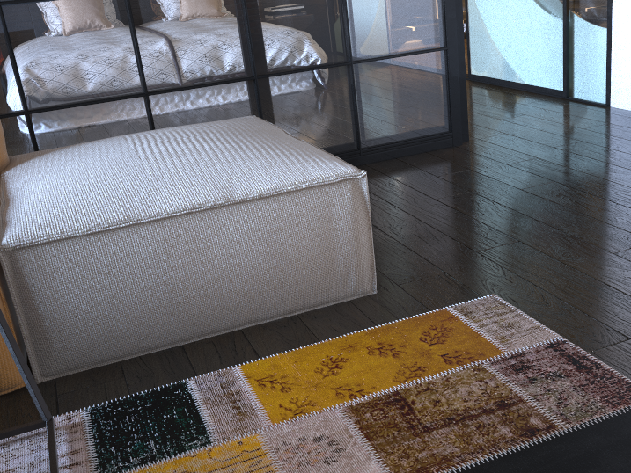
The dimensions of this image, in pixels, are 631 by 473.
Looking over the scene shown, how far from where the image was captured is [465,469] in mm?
1325

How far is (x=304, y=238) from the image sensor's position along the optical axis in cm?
195

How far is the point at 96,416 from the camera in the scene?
166 centimetres

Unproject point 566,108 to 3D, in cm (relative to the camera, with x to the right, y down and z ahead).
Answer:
(132, -67, 405)

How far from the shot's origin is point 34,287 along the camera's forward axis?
1780mm

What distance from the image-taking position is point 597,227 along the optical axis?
2.37 m

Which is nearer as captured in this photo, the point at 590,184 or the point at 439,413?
the point at 439,413

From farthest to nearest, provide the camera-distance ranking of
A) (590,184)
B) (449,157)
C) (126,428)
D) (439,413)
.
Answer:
(449,157) > (590,184) > (126,428) > (439,413)

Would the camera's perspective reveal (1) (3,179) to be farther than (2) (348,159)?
No

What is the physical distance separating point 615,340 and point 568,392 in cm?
26

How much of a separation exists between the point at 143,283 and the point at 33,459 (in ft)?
1.53

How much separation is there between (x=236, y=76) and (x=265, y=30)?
0.71 ft

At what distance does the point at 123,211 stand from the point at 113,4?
1.36 meters

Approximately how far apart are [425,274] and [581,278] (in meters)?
0.42

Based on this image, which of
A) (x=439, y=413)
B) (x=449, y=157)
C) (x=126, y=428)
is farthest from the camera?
(x=449, y=157)

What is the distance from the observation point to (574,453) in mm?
1326

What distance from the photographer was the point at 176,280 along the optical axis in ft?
6.12

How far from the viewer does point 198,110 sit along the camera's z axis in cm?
313

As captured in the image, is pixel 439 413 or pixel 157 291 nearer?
pixel 439 413

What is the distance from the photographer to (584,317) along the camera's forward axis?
182 cm

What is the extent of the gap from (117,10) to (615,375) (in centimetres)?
222

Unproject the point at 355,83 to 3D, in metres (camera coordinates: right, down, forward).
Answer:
(0.17, -0.64, 3.32)

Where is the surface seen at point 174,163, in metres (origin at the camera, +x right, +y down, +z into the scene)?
(-0.37, -0.19, 2.08)
